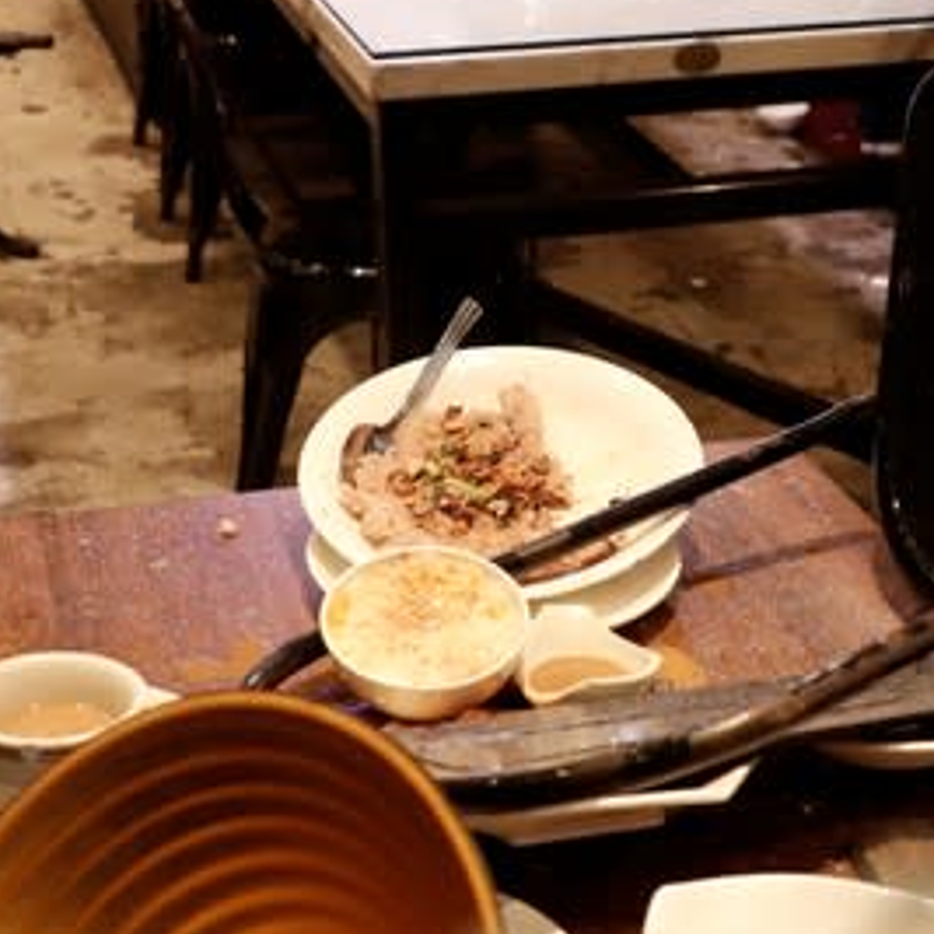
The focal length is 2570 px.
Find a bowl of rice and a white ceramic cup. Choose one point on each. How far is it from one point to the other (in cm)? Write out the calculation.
Bowl of rice: pixel (425, 631), depth ~ 139.8 cm
White ceramic cup: pixel (36, 715), depth ~ 132.3 cm
Offset in the image plane ~ 20.0 cm
Depth offset = 139.8 - 132.3 = 7.5 cm
Total distance = sqrt(offset in the image plane**2 + depth offset**2) = sqrt(20.0**2 + 7.5**2) = 21.4 cm
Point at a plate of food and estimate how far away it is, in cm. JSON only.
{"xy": [501, 460], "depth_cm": 162.5}
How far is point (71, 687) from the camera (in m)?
1.34
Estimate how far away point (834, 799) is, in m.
1.29
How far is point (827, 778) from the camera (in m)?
1.29
